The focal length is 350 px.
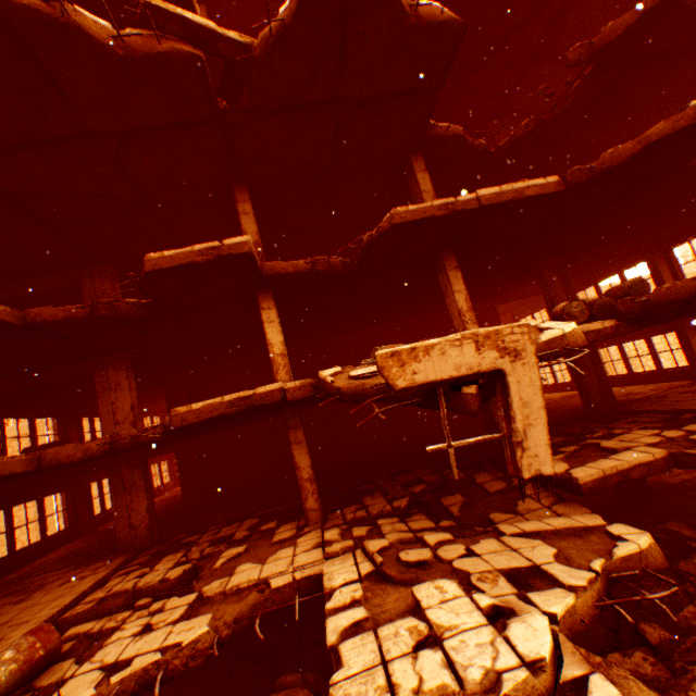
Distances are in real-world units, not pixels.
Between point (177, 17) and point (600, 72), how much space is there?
972 cm

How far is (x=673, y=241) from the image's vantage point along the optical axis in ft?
42.3

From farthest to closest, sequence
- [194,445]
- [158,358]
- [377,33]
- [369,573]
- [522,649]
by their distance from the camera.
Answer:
[194,445] → [158,358] → [377,33] → [369,573] → [522,649]

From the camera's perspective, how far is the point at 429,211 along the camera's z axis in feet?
24.3

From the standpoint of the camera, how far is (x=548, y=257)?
12.6m

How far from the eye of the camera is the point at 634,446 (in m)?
7.45

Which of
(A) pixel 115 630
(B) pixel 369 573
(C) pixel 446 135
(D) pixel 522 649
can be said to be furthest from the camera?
(C) pixel 446 135

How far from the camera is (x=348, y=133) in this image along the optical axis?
28.0 feet

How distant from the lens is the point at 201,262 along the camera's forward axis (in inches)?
268

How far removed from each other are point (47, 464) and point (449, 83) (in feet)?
50.2

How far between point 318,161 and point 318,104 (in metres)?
1.63

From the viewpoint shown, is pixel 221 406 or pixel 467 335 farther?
pixel 221 406

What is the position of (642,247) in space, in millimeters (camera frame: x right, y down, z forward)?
(11379, -3891, 13461)

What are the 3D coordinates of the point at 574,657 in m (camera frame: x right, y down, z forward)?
(1.96, 2.67, 3.00)

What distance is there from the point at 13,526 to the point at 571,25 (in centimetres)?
2365

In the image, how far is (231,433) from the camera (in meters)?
15.4

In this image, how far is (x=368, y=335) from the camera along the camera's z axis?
1683 centimetres

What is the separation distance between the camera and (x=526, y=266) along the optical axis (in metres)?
13.1

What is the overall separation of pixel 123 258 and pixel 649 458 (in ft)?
48.1

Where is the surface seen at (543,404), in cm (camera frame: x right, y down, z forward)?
(210, 60, 375)

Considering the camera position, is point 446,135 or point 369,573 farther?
point 446,135

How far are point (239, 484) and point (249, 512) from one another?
4.96m

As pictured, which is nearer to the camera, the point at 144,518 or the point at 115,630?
the point at 115,630
